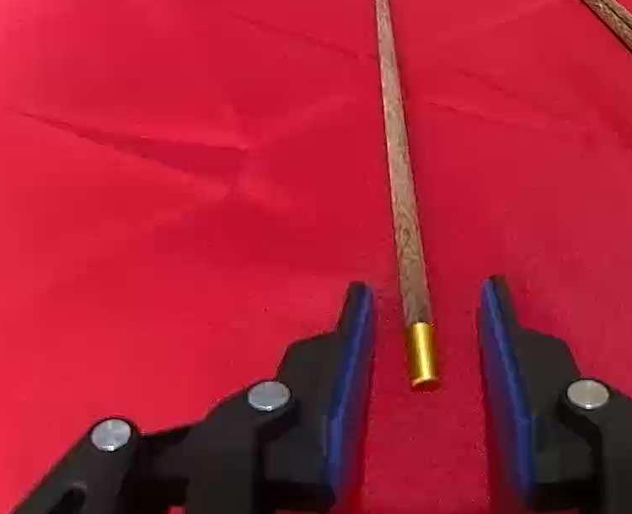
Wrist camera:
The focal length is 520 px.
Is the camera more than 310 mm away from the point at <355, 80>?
No
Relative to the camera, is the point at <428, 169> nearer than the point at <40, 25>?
Yes
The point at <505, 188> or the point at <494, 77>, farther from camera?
The point at <494, 77>
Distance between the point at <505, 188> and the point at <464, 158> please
18 mm
